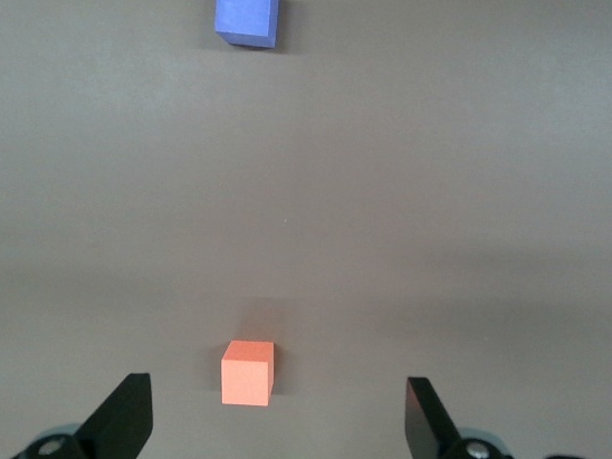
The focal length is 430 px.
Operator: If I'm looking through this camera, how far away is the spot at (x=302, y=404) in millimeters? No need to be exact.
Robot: 621 mm
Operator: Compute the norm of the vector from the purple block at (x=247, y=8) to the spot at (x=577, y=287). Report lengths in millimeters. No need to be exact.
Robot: 541 mm
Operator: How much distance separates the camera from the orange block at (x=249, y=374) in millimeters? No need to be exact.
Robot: 554 mm
